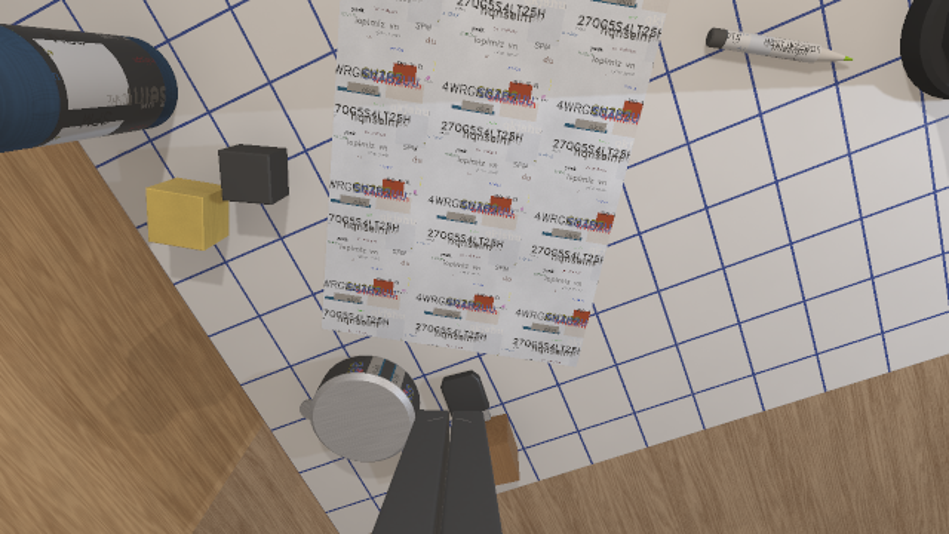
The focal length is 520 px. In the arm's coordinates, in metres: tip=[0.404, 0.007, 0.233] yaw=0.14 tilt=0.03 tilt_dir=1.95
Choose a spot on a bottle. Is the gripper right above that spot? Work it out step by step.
Bottle: pixel (79, 86)
Where the gripper would land: (480, 178)
Offset right in the image ≈ -0.211 m
Offset up in the image ≈ 0.061 m
Image right, in the arm's axes = (cos(yaw), sin(yaw)) = (cos(0.14), sin(0.14)) = (0.990, 0.140)
Image up, in the arm's axes = (-sin(yaw), cos(yaw)) = (-0.140, 0.990)
Move = offset right × image right + offset up × image up = -0.211 × (0.990, 0.140) + 0.061 × (-0.140, 0.990) = (-0.217, 0.031) m
New position = tip + move = (0.404, 0.007) + (-0.217, 0.031) = (0.187, 0.038) m
Distance to move = √((-0.217)² + 0.031²) = 0.219 m
Lined up (within 0.02 m)? 0.219 ≥ 0.02, so no
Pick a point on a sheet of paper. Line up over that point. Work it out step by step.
Sheet of paper: pixel (481, 166)
Where the gripper would land: (480, 178)
Offset right in the image ≈ 0.000 m
Offset up in the image ≈ 0.009 m
Image right, in the arm's axes = (cos(yaw), sin(yaw)) = (cos(0.14), sin(0.14)) = (0.990, 0.140)
Image up, in the arm's axes = (-sin(yaw), cos(yaw)) = (-0.140, 0.990)
Move = offset right × image right + offset up × image up = 0.000 × (0.990, 0.140) + 0.009 × (-0.140, 0.990) = (-0.001, 0.009) m
New position = tip + move = (0.404, 0.007) + (-0.001, 0.009) = (0.403, 0.016) m
Distance to move = √((-0.001)² + 0.009²) = 0.009 m
Lined up already (within 0.02 m)? 0.009 < 0.02, so yes
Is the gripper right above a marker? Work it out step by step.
Marker: pixel (771, 46)
Where the gripper would land: (480, 178)
Offset right in the image ≈ 0.183 m
Offset up in the image ≈ 0.090 m
Image right, in the arm's axes = (cos(yaw), sin(yaw)) = (cos(0.14), sin(0.14)) = (0.990, 0.140)
Image up, in the arm's axes = (-sin(yaw), cos(yaw)) = (-0.140, 0.990)
Move = offset right × image right + offset up × image up = 0.183 × (0.990, 0.140) + 0.090 × (-0.140, 0.990) = (0.169, 0.115) m
New position = tip + move = (0.404, 0.007) + (0.169, 0.115) = (0.573, 0.122) m
Distance to move = √(0.169² + 0.115²) = 0.204 m
Lined up (within 0.02 m)? 0.204 ≥ 0.02, so no
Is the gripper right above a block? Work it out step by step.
Block: pixel (254, 174)
Where the gripper would land: (480, 178)
Offset right in the image ≈ -0.150 m
Offset up in the image ≈ 0.006 m
Image right, in the arm's axes = (cos(yaw), sin(yaw)) = (cos(0.14), sin(0.14)) = (0.990, 0.140)
Image up, in the arm's axes = (-sin(yaw), cos(yaw)) = (-0.140, 0.990)
Move = offset right × image right + offset up × image up = -0.150 × (0.990, 0.140) + 0.006 × (-0.140, 0.990) = (-0.149, -0.015) m
New position = tip + move = (0.404, 0.007) + (-0.149, -0.015) = (0.255, -0.008) m
Distance to move = √((-0.149)² + (-0.015)²) = 0.150 m
Lined up (within 0.02 m)? 0.150 ≥ 0.02, so no
